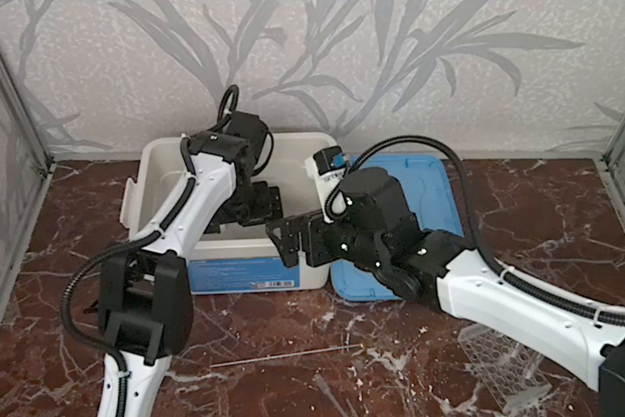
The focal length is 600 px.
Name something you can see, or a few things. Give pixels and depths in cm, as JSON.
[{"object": "clear plastic pipette", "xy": [318, 379], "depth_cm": 93.1}]
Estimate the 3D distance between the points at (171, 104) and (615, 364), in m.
0.931
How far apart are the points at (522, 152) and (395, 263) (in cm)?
75.2
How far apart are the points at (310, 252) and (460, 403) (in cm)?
36.5
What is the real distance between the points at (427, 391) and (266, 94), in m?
0.620
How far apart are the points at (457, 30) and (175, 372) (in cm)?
75.6
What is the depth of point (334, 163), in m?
0.753
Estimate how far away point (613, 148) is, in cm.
125.2
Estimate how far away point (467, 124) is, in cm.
123.8
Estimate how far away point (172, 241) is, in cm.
67.8
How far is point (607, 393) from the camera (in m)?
0.482
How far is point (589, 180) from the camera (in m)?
1.216
